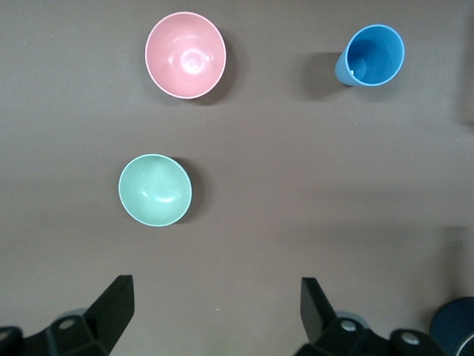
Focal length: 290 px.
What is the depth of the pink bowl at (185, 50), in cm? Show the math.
Real size ≈ 13.5 cm
Edges: (145, 55), (225, 55)
Size in the image = 225 − 145 = 80 px
Depth = focal length × real size ÷ size in the image = 290 × 13.5 ÷ 80 = 48.9 cm
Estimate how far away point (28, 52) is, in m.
0.54
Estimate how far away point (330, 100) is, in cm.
52.2
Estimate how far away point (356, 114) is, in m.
0.52
